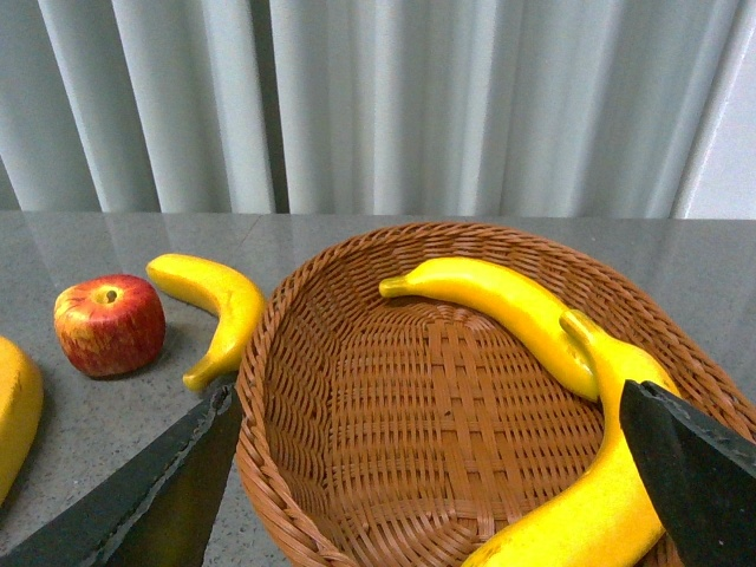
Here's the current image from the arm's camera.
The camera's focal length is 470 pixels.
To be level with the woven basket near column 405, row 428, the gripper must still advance 126 mm.
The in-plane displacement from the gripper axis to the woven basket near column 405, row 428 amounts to 8 mm right and 143 mm down.
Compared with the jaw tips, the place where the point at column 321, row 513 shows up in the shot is lower.
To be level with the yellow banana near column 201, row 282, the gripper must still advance 264 mm.
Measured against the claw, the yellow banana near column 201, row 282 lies left.
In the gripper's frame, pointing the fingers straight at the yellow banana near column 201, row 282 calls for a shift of 156 mm left and 121 mm down.
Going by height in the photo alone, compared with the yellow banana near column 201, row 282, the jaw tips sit lower.
